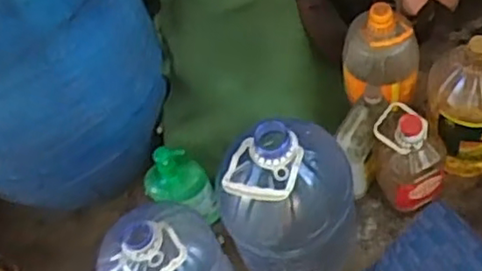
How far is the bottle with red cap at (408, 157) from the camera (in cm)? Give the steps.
Edges: (400, 102), (407, 213)
True span ≈ 22.0 cm
Span in the image = √((407 - 400)² + (213 - 102)²) = 111 px
Focal length ≈ 620 px
Distance = focal length · true span / span in the image = 620 · 22.0 / 111 = 122.9 cm
